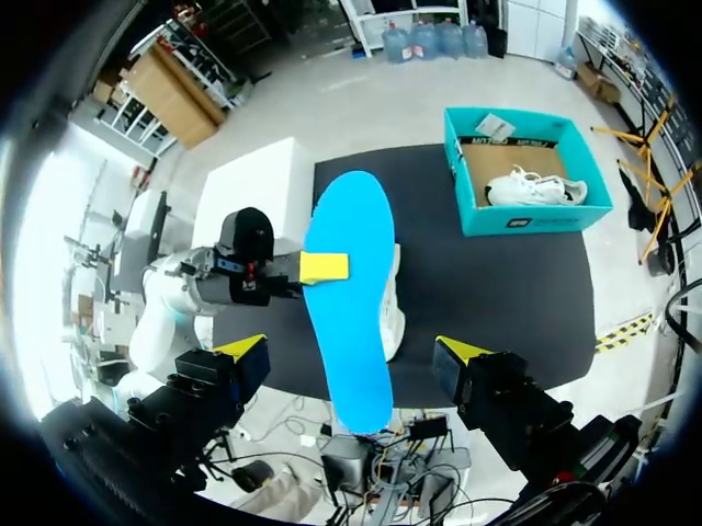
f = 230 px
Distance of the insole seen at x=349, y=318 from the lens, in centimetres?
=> It's 19.4 centimetres away.
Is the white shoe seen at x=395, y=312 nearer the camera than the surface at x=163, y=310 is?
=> No.
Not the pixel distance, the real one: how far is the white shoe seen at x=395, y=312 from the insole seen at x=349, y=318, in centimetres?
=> About 30.7 centimetres, straight-line.
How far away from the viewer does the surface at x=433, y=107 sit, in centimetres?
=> Close to 152.1 centimetres.
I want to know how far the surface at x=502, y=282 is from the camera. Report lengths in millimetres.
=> Somewhere near 463 millimetres.
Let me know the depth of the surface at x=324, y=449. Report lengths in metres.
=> 0.900 metres.
